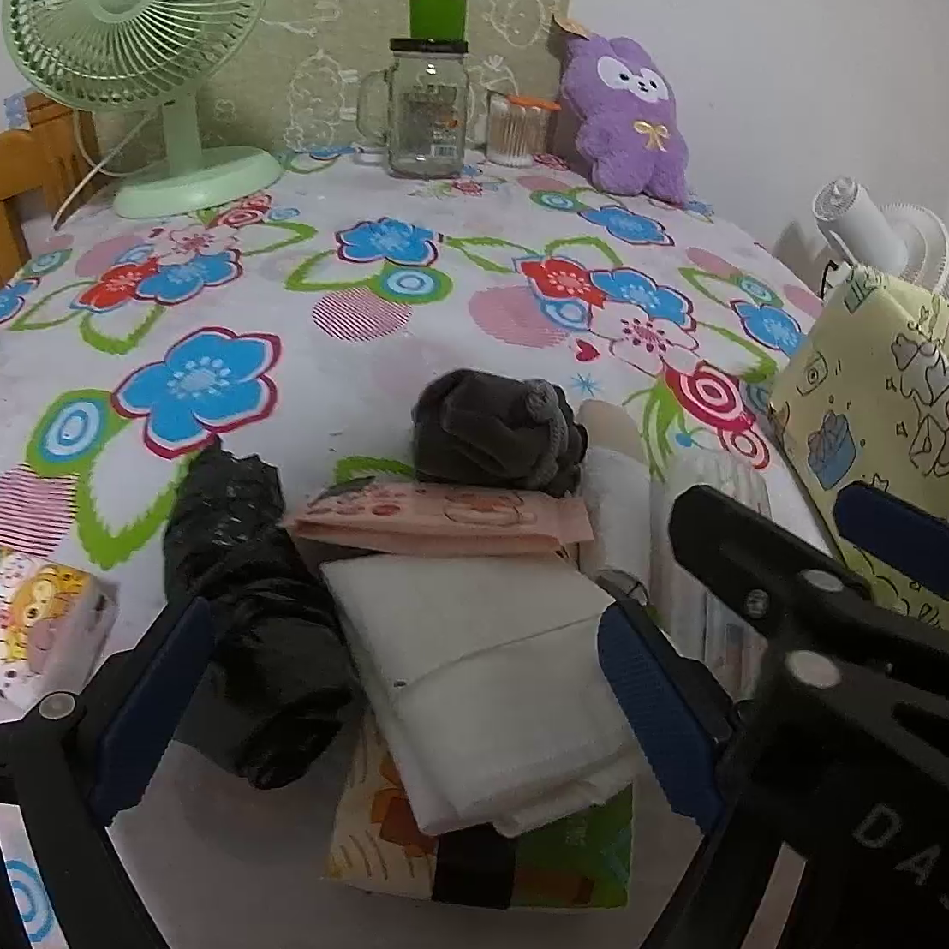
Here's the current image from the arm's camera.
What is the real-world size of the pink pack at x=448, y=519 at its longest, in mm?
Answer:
It's 87 millimetres long.
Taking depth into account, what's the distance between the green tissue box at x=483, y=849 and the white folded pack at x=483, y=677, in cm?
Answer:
It comes to 4.2 centimetres.
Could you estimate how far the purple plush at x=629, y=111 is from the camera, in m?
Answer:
It's roughly 0.424 metres from the lens.
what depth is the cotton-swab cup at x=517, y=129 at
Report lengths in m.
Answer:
Roughly 0.472 metres from the viewpoint.
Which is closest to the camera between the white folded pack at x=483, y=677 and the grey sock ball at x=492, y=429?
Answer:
The white folded pack, by the look of it.
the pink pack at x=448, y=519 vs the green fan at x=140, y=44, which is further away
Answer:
I'd go with the green fan.
